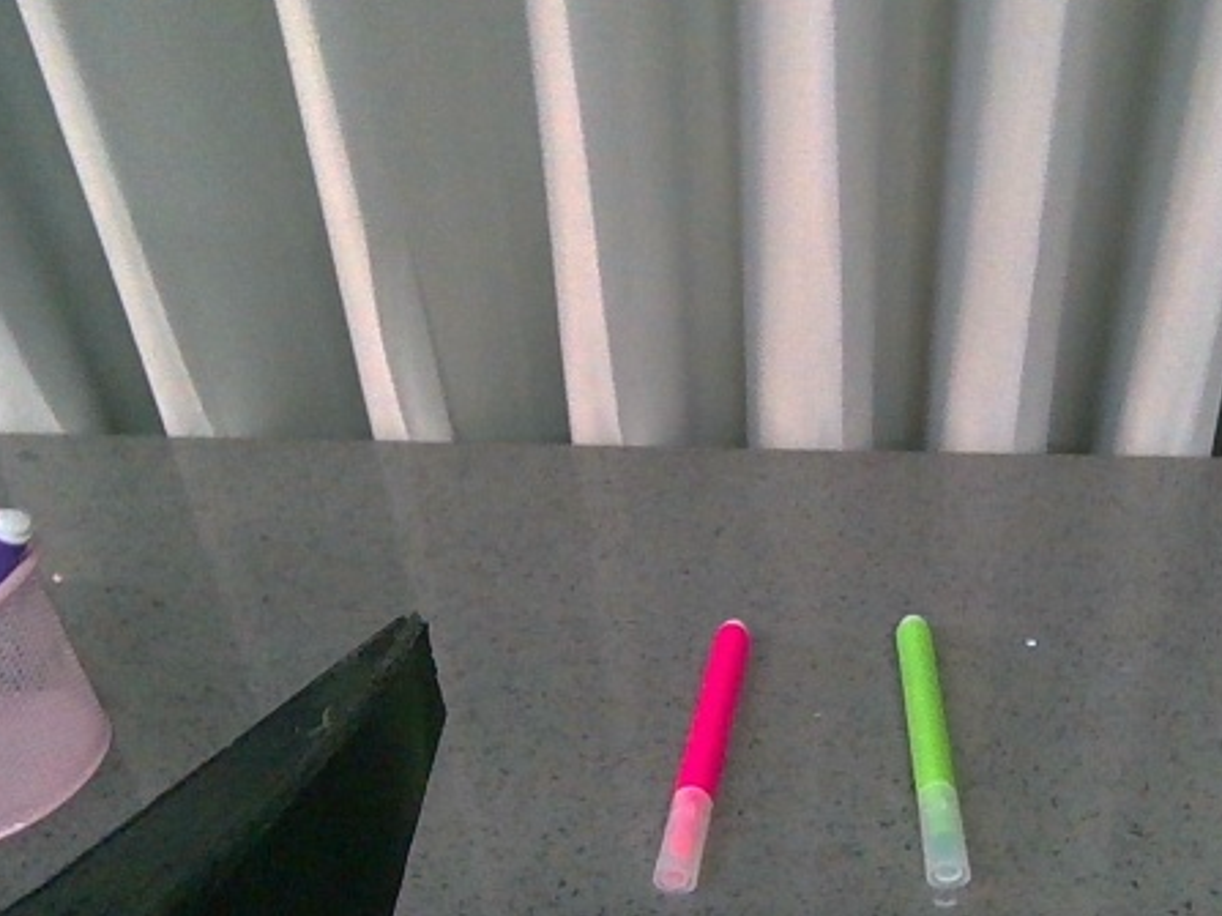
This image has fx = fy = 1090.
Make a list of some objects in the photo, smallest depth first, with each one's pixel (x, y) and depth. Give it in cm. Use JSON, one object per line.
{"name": "green marker", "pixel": [944, 851], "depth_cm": 39.3}
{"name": "pink marker", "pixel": [701, 766], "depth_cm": 42.4}

